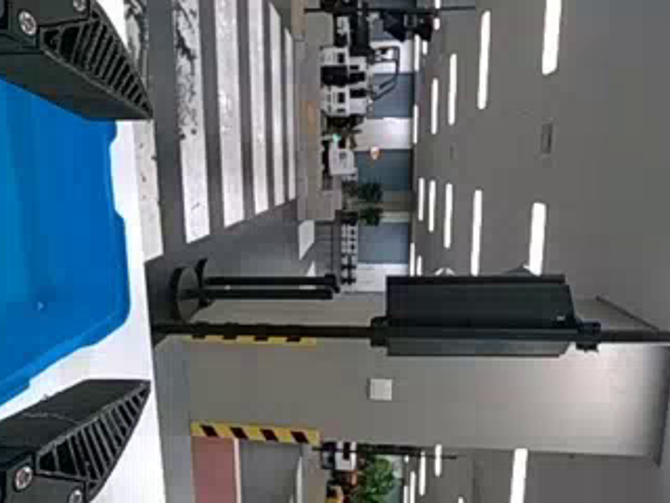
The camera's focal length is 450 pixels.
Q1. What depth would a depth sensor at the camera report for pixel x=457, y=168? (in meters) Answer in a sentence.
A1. From the viewpoint of this photo, pixel x=457, y=168 is 7.91 m away.

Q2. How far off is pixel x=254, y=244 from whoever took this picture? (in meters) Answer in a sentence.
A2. From the viewpoint of this photo, pixel x=254, y=244 is 4.37 m away.

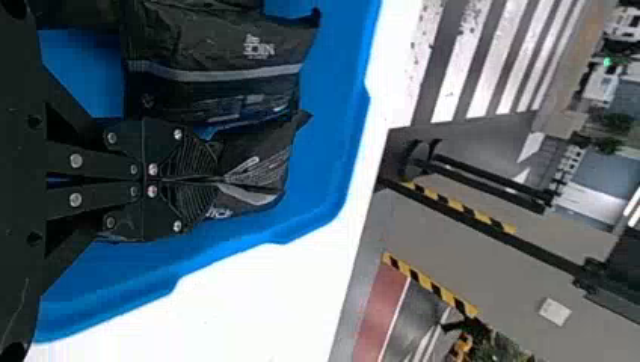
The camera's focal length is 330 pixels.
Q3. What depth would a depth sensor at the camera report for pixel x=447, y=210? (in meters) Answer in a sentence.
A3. From the viewpoint of this photo, pixel x=447, y=210 is 1.52 m away.

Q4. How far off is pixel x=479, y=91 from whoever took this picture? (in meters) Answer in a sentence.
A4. From the viewpoint of this photo, pixel x=479, y=91 is 2.93 m away.

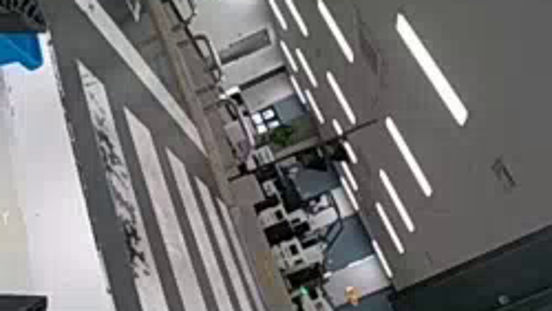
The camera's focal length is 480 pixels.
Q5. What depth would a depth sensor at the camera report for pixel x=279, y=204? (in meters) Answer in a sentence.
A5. From the viewpoint of this photo, pixel x=279, y=204 is 9.82 m away.

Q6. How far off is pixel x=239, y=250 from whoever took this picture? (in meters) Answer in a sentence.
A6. From the viewpoint of this photo, pixel x=239, y=250 is 6.46 m away.

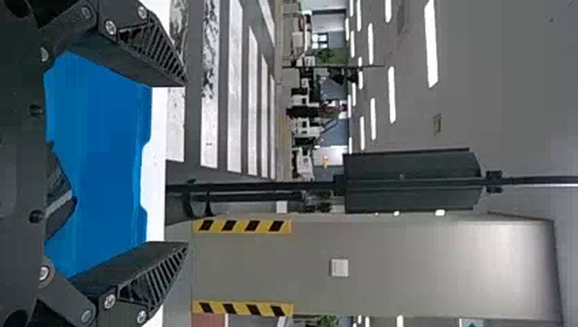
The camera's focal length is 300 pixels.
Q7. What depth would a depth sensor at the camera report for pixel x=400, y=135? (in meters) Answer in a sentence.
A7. From the viewpoint of this photo, pixel x=400, y=135 is 6.16 m away.

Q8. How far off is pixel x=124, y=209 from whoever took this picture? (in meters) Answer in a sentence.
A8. From the viewpoint of this photo, pixel x=124, y=209 is 0.35 m away.

